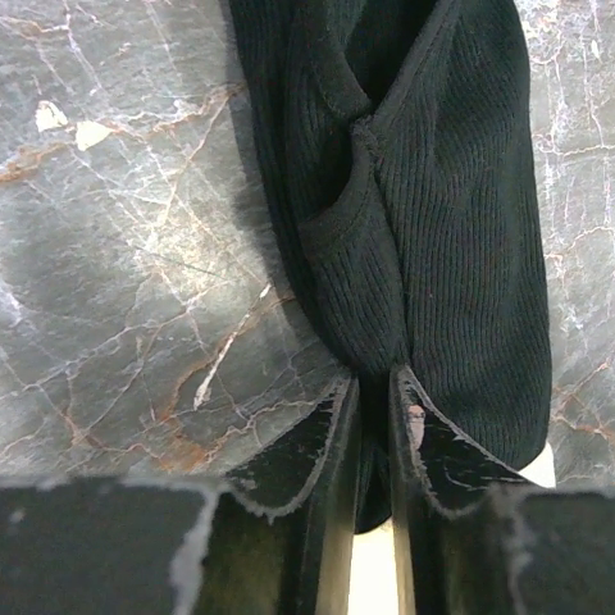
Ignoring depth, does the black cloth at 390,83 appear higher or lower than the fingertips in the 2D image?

higher

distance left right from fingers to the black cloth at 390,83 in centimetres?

0.5 to the right

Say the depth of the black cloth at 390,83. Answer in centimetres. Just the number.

12.9

